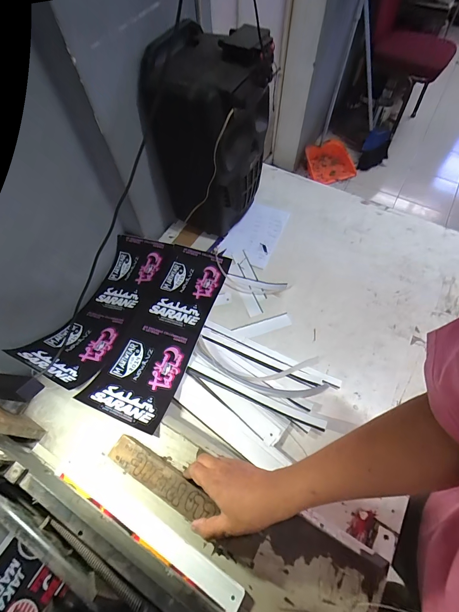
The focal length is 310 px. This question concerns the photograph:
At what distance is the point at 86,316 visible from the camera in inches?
26.64

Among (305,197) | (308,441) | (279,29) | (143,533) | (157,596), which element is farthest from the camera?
(279,29)

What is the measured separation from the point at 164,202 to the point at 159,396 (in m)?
0.458

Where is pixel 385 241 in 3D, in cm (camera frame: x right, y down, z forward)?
(39.5, -16.4, 77.2)

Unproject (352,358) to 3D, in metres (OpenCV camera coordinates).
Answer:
(0.253, 0.108, 0.629)

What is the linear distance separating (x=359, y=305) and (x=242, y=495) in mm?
475

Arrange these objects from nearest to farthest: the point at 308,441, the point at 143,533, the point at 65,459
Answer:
the point at 143,533, the point at 65,459, the point at 308,441

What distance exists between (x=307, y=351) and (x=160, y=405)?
312 mm

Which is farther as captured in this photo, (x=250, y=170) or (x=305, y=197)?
(x=305, y=197)

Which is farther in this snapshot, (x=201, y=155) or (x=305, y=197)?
(x=305, y=197)

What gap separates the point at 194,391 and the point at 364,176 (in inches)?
82.01

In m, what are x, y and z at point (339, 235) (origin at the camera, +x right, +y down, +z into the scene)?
(0.275, -0.177, 0.764)

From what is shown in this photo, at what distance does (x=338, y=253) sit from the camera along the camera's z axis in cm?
74.6

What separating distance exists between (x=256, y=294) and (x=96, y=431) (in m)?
0.412

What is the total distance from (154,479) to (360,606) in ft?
1.066

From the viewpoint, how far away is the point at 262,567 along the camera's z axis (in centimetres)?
42.5

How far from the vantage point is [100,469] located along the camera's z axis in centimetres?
49.0

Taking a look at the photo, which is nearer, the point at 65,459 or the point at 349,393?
the point at 65,459

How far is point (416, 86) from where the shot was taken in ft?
7.082

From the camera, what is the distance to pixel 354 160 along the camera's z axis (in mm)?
2108

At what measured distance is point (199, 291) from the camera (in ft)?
2.249

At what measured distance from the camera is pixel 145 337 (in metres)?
0.627

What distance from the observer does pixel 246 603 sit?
0.406 metres
